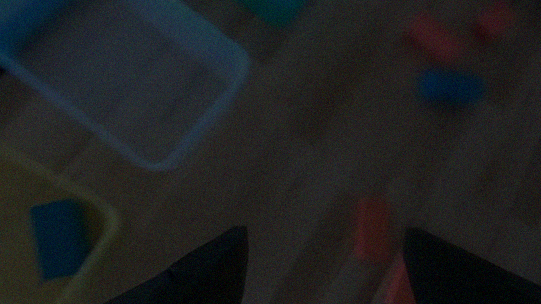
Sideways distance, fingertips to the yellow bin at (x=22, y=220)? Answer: 10 inches left
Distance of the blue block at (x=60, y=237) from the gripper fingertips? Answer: 10 inches
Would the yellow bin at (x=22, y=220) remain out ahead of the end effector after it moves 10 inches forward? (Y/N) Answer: N
